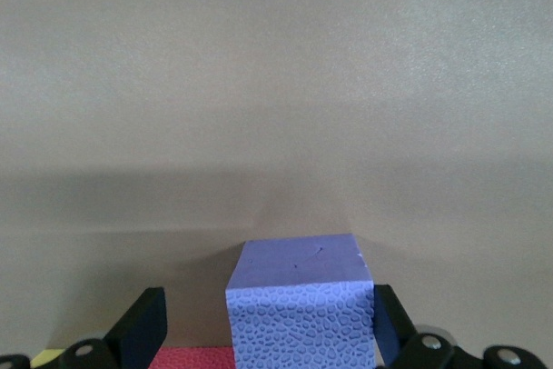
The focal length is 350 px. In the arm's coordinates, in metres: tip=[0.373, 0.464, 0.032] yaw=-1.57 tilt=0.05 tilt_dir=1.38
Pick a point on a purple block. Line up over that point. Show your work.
Purple block: at (300, 304)
Spot straight below the gripper: (269, 292)
Offset right in the picture ~ 0.015 m
Offset up in the picture ~ 0.008 m, ignoring height (the point only appears below the landing spot because of the viewpoint)
Picture right, in the arm's axes = (cos(yaw), sin(yaw)) = (cos(-1.57), sin(-1.57)) = (0.001, -1.000)
Picture up, in the arm's axes = (-sin(yaw), cos(yaw)) = (1.000, 0.001)
Move = offset right * picture right + offset up * picture up = 0.015 * (0.001, -1.000) + 0.008 * (1.000, 0.001) = (0.008, -0.015) m
Target = tip + move = (0.373, 0.464) + (0.008, -0.015) = (0.381, 0.449) m
Distance to move = sqrt(0.008**2 + (-0.015)**2) = 0.017 m
Lined up before moving (within 0.02 m)? 0.017 < 0.02, so yes
